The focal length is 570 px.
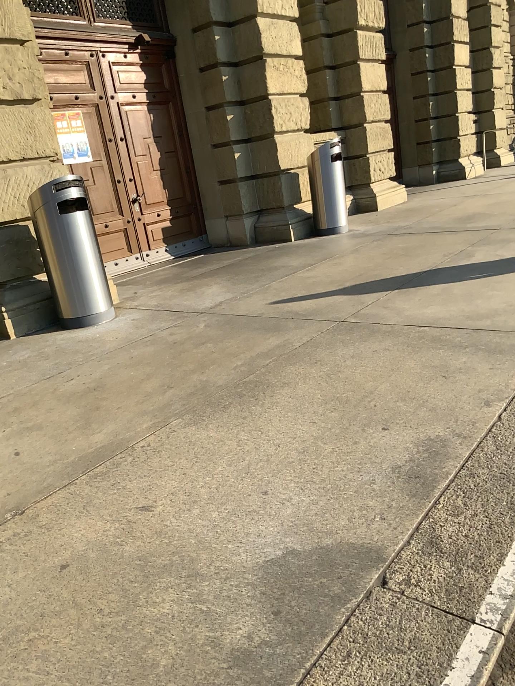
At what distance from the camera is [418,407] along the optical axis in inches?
101

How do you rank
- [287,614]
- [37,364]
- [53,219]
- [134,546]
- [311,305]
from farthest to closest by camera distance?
[53,219], [311,305], [37,364], [134,546], [287,614]

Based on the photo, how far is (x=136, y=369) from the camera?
3.59 m

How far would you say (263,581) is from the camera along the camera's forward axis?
166 cm

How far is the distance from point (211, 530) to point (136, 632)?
17.4 inches

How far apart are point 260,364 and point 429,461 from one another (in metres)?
1.40

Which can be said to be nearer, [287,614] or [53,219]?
[287,614]

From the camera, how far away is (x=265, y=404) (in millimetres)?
2830

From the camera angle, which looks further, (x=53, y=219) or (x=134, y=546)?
(x=53, y=219)

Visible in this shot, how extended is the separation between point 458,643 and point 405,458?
34.2 inches

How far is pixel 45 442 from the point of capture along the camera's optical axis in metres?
2.81

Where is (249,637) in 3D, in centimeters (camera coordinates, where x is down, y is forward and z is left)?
(79, 148, 2)

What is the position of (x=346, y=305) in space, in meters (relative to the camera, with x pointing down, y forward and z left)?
(-0.23, 4.28, -0.68)

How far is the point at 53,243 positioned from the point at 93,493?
10.2 ft

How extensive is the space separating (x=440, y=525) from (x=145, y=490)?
1.12 m

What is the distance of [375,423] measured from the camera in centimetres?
248

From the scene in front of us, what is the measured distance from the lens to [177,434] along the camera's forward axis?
2.67 meters

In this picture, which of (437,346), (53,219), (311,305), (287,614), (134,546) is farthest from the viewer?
(53,219)

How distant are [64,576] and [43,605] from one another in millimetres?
127

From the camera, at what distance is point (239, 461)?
2.35 m

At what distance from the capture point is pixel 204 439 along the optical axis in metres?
2.58

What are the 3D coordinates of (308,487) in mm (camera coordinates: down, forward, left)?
(562, 2094, -192)

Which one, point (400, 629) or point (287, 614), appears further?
point (287, 614)
